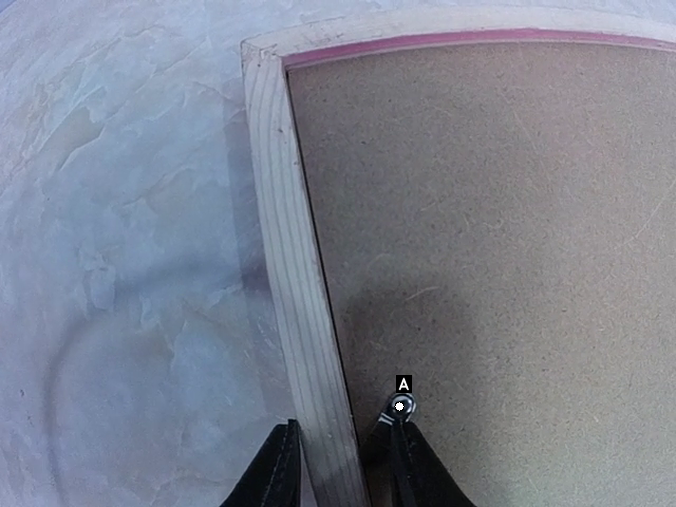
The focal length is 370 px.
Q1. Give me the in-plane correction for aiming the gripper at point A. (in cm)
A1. Slide 1.7 cm to the right and 0.2 cm up.

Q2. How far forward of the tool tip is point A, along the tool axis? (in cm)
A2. About 1.0 cm along the axis.

